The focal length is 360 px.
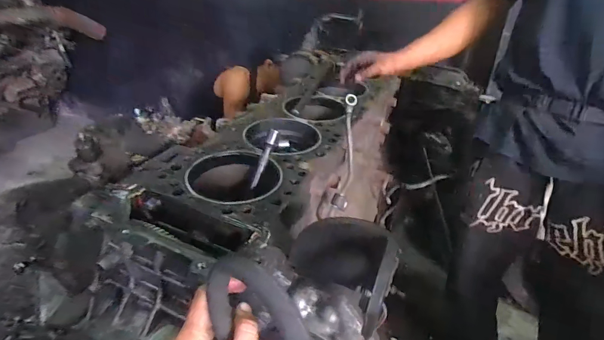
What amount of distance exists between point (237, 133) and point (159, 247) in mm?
323

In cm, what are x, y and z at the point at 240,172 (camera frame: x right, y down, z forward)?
(-11.2, 0.5, 65.6)

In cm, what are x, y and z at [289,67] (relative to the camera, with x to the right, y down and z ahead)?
(-4.8, -38.4, 134.6)

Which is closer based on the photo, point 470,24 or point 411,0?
point 470,24

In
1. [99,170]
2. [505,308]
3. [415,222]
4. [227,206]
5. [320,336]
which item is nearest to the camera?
[320,336]

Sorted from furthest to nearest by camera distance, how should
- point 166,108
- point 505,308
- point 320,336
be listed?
point 505,308
point 166,108
point 320,336

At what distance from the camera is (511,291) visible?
52.24 inches

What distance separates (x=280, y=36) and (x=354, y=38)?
55.0 cm

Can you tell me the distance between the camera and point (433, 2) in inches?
64.44

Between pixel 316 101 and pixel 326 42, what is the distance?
646 mm

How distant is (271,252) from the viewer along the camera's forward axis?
1.399 ft

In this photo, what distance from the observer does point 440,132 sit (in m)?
1.250

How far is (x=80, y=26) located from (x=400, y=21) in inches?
74.37

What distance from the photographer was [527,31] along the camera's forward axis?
0.676m

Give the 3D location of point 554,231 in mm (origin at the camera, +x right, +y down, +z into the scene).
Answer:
(527, 129, 754)

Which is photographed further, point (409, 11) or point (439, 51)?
point (409, 11)

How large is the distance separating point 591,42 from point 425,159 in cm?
65.9

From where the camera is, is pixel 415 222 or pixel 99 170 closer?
pixel 99 170

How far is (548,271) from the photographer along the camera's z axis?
3.331 feet

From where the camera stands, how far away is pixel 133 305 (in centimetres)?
48.7

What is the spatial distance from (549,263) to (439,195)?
0.371 meters

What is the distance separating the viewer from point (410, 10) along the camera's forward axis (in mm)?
1704

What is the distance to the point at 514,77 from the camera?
70.3 cm
